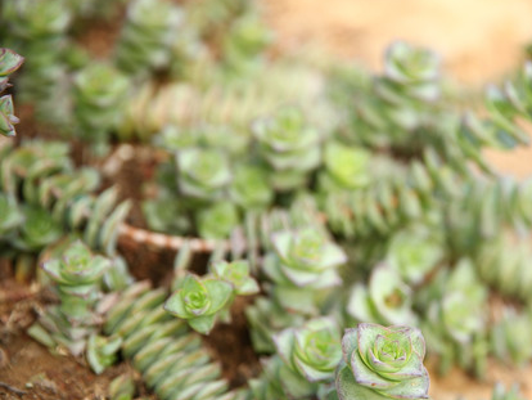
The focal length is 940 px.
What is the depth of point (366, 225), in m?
0.42
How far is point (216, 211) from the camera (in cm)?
39.6
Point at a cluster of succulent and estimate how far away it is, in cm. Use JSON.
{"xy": [77, 304], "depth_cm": 33.8}
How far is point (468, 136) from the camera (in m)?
0.40
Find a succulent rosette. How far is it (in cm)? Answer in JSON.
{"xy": [377, 381], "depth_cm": 29.0}
